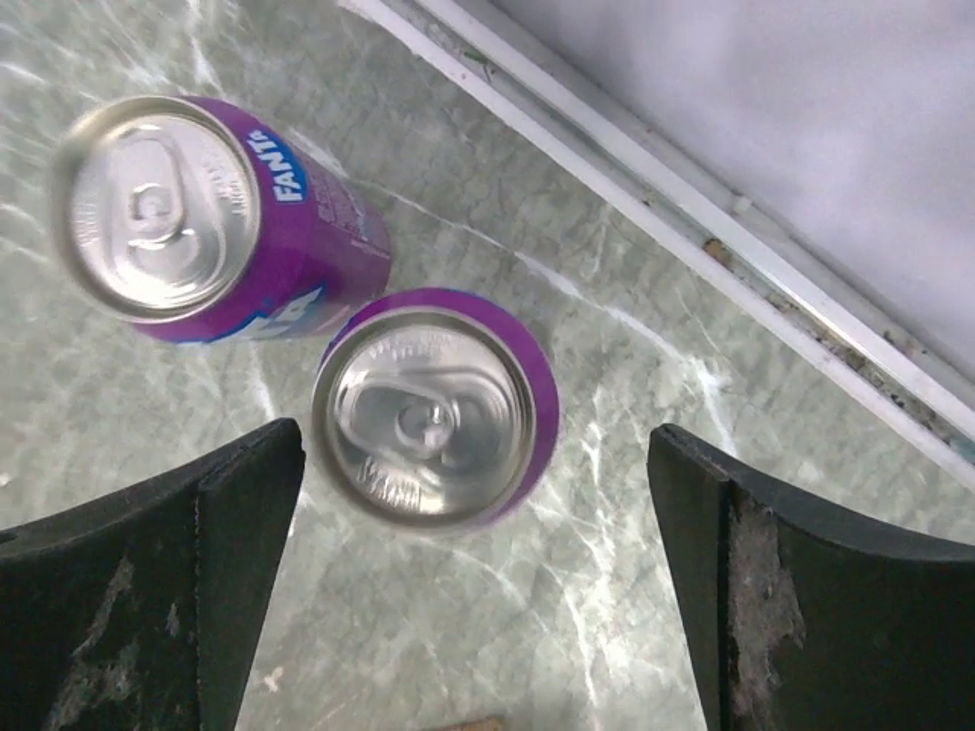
How far is the purple Fanta can @ (204, 232) in front of your fingers, counting only the direction they point? Measure in cm. Answer in JSON. Answer: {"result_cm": 3.2}
In order to align with the purple Fanta can @ (204, 232), should the arm translate left or right? Answer in JSON. Answer: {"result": "left"}
